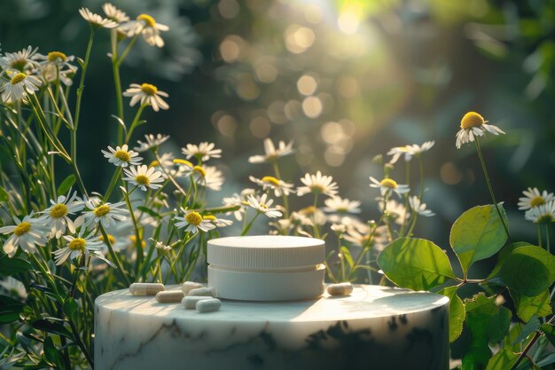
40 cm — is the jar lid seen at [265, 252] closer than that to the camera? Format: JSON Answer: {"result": false}
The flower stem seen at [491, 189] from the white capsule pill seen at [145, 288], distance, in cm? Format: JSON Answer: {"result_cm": 21.7}
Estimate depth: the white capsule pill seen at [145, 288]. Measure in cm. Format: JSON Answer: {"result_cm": 62.6}
